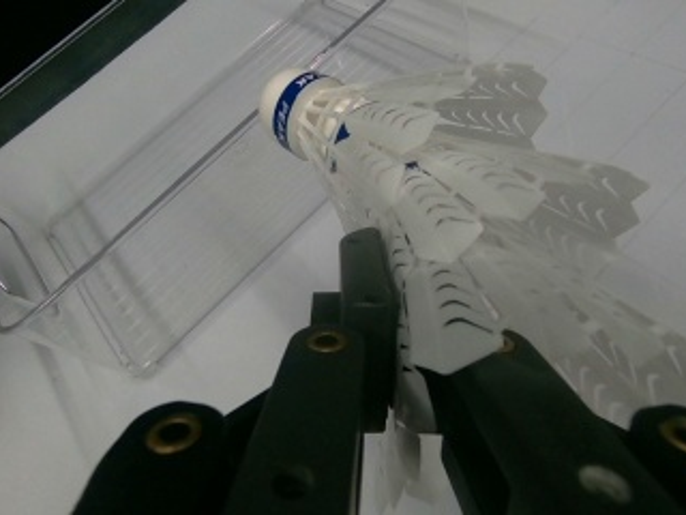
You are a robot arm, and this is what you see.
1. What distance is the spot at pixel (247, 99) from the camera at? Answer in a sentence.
The spot at pixel (247, 99) sits 31 centimeters from the camera.
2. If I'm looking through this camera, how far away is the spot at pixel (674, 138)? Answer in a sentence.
Measured from the camera, the spot at pixel (674, 138) is 21 centimeters away.
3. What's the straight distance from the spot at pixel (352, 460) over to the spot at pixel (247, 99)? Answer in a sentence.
Measured point to point, the spot at pixel (352, 460) and the spot at pixel (247, 99) are 29 centimeters apart.
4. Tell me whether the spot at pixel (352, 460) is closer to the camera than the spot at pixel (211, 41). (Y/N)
Y.
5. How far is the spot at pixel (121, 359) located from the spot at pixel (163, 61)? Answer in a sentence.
The straight-line distance between the spot at pixel (121, 359) and the spot at pixel (163, 61) is 24 centimeters.
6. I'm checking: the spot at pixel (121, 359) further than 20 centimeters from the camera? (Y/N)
Y.
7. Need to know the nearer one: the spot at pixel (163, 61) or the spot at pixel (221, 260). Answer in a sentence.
Of the spot at pixel (163, 61) and the spot at pixel (221, 260), the camera is closer to the spot at pixel (221, 260).
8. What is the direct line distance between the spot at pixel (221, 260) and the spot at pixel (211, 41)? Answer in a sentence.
The real-world distance between the spot at pixel (221, 260) and the spot at pixel (211, 41) is approximately 20 centimeters.
